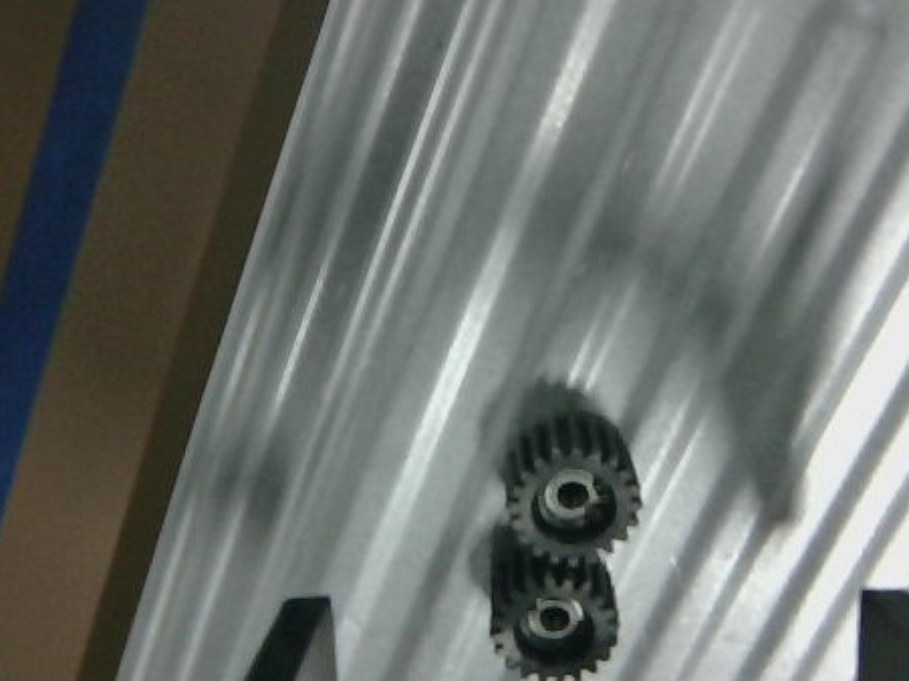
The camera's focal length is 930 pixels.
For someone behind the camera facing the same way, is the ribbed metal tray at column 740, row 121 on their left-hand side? No
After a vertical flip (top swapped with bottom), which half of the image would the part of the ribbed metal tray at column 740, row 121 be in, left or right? Right
